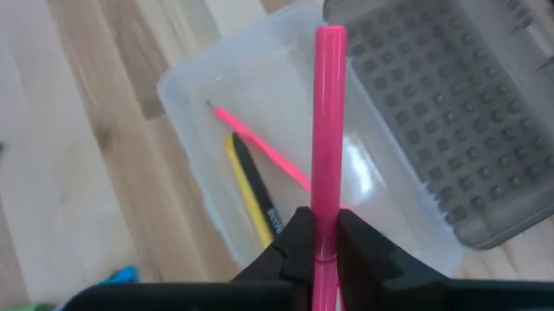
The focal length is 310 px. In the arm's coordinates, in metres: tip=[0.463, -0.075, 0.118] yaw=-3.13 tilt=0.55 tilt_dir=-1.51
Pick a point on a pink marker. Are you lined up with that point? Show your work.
Pink marker: at (328, 119)
Spot straight below the gripper: (310, 222)
Error right in the picture ≈ 0.001 m
Error up in the picture ≈ 0.029 m
Picture right, in the arm's axes = (cos(yaw), sin(yaw)) = (cos(-3.13), sin(-3.13)) = (-1.000, -0.012)
Picture up, in the arm's axes = (-sin(yaw), cos(yaw)) = (0.012, -1.000)
Move = error right × picture right + error up × picture up = 0.001 × (-1.000, -0.012) + 0.029 × (0.012, -1.000) = (-0.001, -0.029) m
Target = tip + move = (0.463, -0.075) + (-0.001, -0.029) = (0.462, -0.104) m
Length of the move = √((-0.001)² + (-0.029)²) = 0.029 m
Lined up (within 0.02 m)? 0.029 ≥ 0.02, so no
